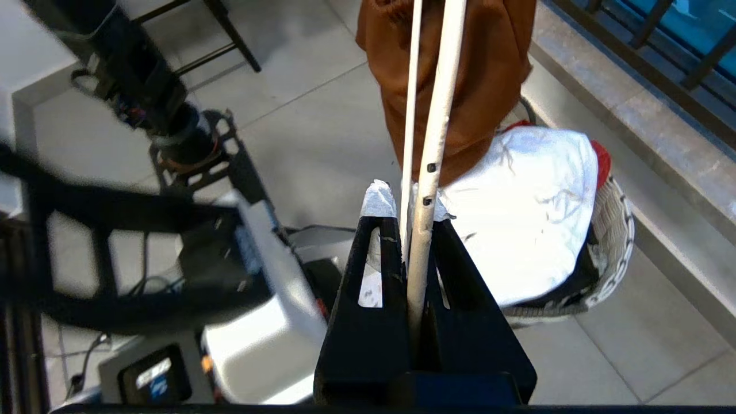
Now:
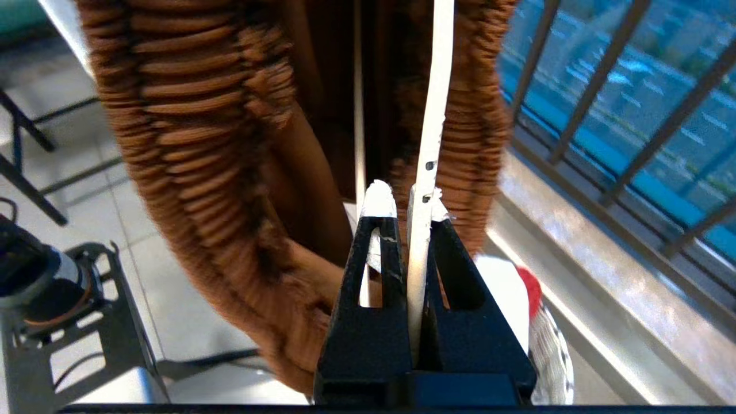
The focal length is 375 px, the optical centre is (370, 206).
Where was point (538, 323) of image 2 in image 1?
[604, 194]
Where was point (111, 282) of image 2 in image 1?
[232, 140]
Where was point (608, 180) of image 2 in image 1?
[695, 63]
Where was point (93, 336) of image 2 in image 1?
[224, 180]
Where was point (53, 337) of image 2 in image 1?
[192, 179]
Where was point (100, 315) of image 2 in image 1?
[226, 165]
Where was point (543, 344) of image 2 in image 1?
[605, 214]
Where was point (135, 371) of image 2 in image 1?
[262, 204]
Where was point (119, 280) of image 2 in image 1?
[238, 139]
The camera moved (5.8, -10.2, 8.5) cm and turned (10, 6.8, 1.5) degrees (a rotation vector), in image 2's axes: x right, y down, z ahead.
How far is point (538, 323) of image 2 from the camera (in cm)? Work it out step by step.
In image 1: (604, 194)
Lens distortion: small
Without the rotation = (604, 194) rotated by (-10, -6.8, -1.5) degrees = (548, 253)
Disparity in y = 253 − 323 = -70 px
Pixels from centre = 253 − 206 = 47 px
Depth = (focal length × move down − pixels from centre × move ahead) / disparity = (375 × (-10.2) − 47 × 8.5) / (-70) = (-3825 − 399.5) / (-70) = -4224.5 / (-70) = 60.4 cm
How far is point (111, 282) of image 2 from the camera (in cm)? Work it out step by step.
In image 1: (232, 140)
Lens distortion: small
Without the rotation = (232, 140) rotated by (-10, -6.8, -1.5) degrees = (180, 209)
Disparity in y = 209 − 282 = -73 px
Pixels from centre = 209 − 206 = 3 px
Depth = (focal length × move down − pixels from centre × move ahead) / disparity = (375 × (-10.2) − 3 × 8.5) / (-73) = (-3825 − 25.5) / (-73) = -3850.5 / (-73) = 52.7 cm
